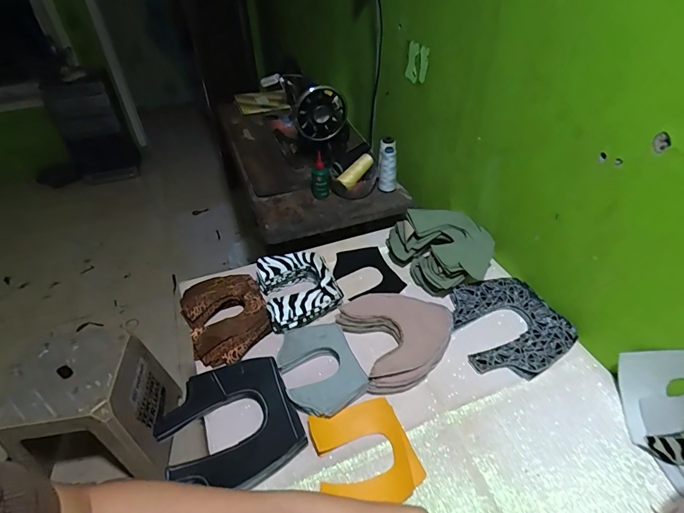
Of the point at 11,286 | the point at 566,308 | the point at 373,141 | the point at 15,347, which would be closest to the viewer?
the point at 566,308

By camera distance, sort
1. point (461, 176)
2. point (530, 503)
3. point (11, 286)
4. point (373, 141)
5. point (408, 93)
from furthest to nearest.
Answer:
point (11, 286) > point (373, 141) > point (408, 93) > point (461, 176) > point (530, 503)

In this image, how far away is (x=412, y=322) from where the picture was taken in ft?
2.148

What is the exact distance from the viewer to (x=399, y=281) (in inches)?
30.22

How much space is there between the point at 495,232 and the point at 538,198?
145mm

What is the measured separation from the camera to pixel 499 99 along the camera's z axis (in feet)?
2.244

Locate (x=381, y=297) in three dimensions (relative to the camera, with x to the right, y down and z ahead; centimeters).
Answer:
(7.2, 7.3, 70.4)

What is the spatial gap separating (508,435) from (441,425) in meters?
0.091

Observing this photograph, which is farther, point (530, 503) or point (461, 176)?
point (461, 176)

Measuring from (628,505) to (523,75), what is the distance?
60.8cm

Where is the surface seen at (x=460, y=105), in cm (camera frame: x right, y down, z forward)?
(24.3, -31.0, 80.2)

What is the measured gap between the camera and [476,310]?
2.280 feet

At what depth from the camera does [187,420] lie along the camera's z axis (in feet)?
1.845

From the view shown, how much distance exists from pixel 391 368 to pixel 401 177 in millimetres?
552

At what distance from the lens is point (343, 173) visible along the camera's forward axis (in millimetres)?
959

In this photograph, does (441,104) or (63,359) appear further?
(63,359)

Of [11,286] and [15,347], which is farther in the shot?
[11,286]

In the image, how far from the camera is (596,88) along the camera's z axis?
1.692 feet

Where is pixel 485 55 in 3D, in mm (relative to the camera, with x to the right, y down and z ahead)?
(255, -357, 693)

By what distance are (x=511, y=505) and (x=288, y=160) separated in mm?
900

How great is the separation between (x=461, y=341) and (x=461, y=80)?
20.16 inches

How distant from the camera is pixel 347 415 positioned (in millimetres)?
560

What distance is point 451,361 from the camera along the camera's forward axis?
0.629 m
